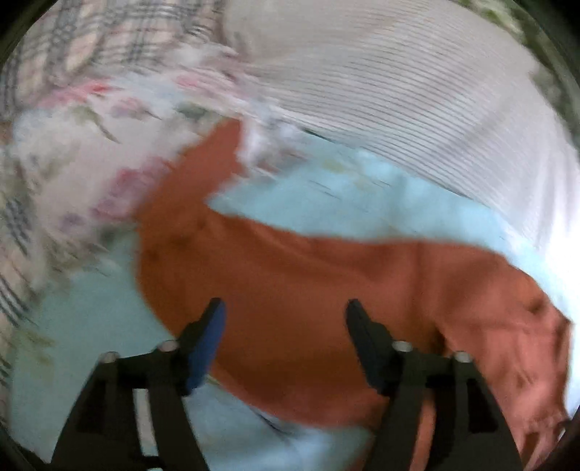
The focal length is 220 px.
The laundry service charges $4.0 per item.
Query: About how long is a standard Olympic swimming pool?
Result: A standard Olympic swimming pool is 50 metres long.
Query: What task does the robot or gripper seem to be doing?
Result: Handling or folding a garment
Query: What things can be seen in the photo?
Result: A rust-orange garment, a light blue floral sheet, some pale patterned fabric and two dark gripper fingers are in view.
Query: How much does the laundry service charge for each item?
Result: $4.0
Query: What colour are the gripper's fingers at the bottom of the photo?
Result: Black
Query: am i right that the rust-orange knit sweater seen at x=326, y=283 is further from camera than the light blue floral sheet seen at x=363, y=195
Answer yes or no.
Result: No.
